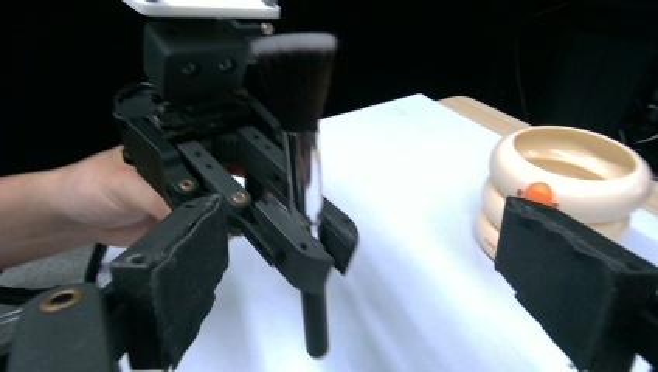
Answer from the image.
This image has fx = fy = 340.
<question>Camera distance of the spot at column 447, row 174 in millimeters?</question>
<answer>403 mm</answer>
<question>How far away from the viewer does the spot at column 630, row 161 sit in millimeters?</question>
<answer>239 mm</answer>
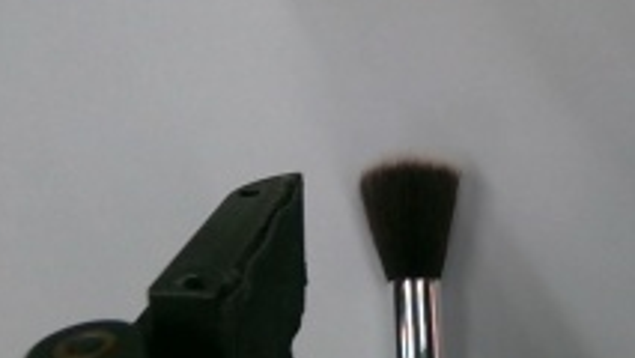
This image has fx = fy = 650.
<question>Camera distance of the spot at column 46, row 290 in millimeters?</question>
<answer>185 mm</answer>
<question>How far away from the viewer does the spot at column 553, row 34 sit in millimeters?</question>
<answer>178 mm</answer>
